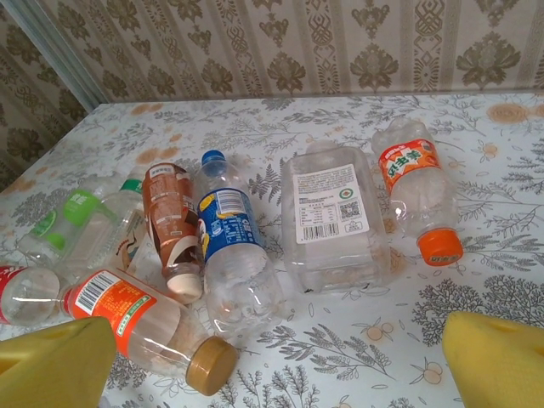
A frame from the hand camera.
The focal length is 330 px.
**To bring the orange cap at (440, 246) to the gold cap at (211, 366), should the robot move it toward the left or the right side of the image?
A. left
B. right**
A

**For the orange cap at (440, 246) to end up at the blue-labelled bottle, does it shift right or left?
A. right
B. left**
B

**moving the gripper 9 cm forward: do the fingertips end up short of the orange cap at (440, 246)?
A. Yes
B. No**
A

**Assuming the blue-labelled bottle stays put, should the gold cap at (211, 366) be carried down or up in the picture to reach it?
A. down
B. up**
B

